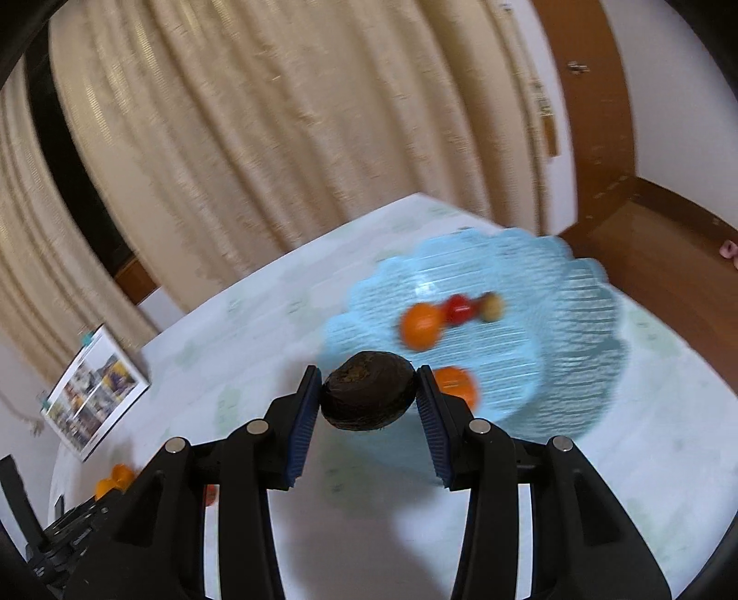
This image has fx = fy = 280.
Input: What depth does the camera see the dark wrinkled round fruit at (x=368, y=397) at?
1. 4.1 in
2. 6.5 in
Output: 1
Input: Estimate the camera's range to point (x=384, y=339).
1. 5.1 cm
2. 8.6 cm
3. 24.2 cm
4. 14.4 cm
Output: 3
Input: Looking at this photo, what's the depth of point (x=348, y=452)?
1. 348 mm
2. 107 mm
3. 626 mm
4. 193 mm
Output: 4
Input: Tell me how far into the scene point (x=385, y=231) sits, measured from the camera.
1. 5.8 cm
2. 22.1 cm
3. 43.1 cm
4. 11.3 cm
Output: 3
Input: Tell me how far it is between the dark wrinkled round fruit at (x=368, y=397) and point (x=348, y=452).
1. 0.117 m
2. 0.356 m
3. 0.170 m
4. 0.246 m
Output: 1
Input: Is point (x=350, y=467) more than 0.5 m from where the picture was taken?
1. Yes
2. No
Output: 2
